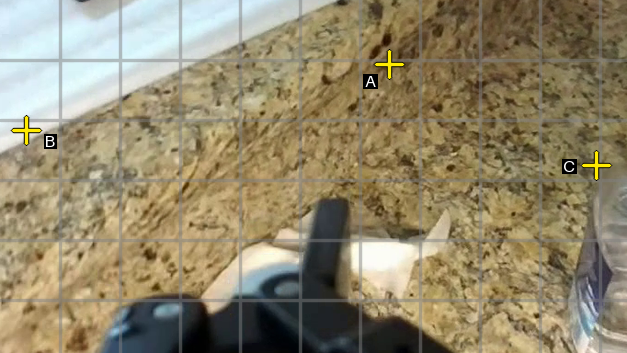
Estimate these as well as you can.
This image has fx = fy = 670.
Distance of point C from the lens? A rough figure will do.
46 cm
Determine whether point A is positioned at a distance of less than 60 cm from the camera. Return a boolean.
true
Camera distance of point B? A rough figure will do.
39 cm
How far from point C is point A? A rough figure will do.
17 cm
